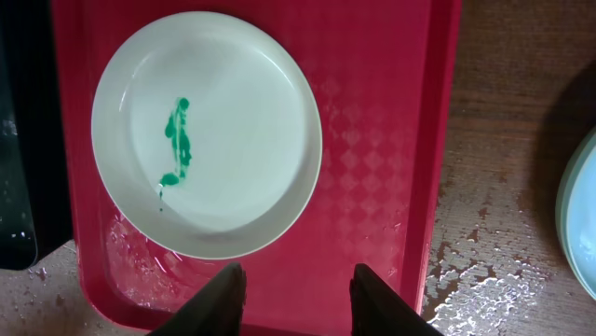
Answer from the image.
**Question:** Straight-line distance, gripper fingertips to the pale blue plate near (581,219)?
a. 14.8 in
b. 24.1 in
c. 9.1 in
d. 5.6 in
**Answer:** c

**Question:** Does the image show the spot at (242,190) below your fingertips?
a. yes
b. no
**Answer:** b

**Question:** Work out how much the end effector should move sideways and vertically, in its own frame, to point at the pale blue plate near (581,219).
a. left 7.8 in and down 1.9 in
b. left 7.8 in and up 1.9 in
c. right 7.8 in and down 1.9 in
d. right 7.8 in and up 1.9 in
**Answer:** c

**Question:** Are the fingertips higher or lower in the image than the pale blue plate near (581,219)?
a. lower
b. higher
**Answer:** a

